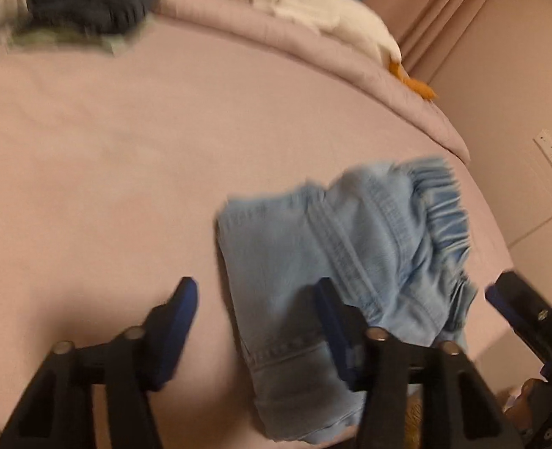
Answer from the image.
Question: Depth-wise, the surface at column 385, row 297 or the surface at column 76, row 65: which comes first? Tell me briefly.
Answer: The closer one is the surface at column 385, row 297.

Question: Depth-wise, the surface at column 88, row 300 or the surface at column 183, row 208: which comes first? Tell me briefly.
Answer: The closer one is the surface at column 88, row 300.

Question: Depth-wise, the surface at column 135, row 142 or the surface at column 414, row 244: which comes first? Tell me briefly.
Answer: The closer one is the surface at column 414, row 244.

